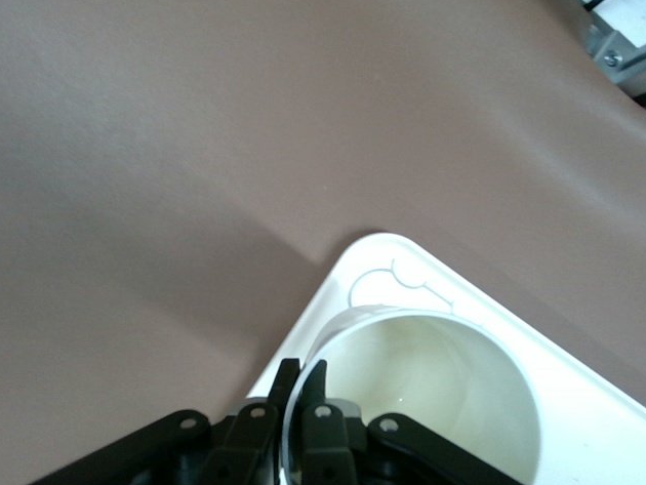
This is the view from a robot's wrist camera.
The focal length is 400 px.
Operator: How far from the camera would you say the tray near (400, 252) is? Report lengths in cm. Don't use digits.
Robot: Twenty-five centimetres.
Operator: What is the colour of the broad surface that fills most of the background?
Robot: Brownish beige
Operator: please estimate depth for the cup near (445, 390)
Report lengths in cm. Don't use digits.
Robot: Seventeen centimetres.
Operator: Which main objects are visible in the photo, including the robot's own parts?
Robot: A cup, a tray and gripper fingers
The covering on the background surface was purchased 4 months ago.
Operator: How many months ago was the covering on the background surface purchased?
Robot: It was purchased 4 months ago.
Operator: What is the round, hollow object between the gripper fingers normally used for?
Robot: It is normally used for holding drinks.
